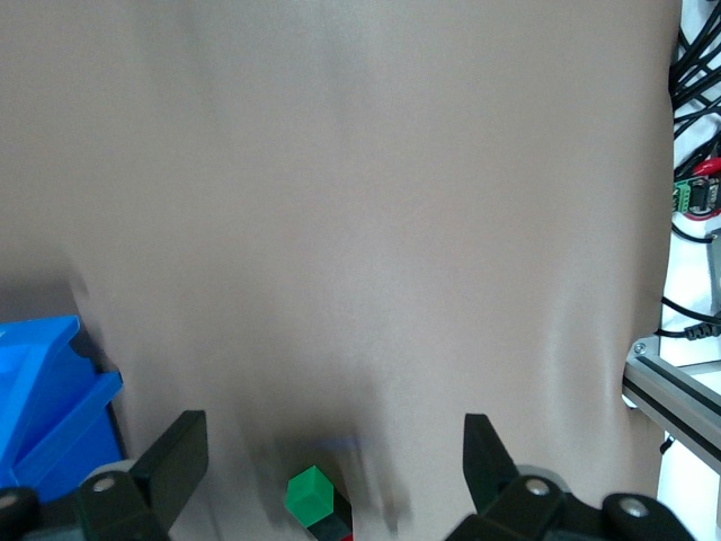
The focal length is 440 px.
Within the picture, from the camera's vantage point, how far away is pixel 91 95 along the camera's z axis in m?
0.356

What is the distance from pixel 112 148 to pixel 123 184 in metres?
0.031

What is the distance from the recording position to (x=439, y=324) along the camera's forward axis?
1.387ft

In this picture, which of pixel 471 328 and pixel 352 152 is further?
pixel 471 328

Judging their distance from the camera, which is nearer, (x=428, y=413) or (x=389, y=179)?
(x=389, y=179)

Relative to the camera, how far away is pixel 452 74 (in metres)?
0.366

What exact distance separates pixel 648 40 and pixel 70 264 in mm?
542

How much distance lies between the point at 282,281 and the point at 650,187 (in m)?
0.352

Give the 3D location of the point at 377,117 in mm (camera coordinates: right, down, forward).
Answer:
(12, -134, 372)

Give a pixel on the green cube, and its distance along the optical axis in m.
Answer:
[310, 495], 0.421 m

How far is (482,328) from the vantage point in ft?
1.396

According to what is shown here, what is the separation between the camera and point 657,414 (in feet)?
1.305

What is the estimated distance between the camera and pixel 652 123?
386 millimetres

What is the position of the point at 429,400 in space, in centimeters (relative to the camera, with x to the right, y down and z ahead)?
(6.7, 12.7, 44.2)

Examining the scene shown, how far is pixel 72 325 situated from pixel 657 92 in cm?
53.0

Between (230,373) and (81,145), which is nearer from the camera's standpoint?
(81,145)

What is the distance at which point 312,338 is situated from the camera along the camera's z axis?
1.381 feet

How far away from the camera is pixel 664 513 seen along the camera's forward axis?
3.71 inches
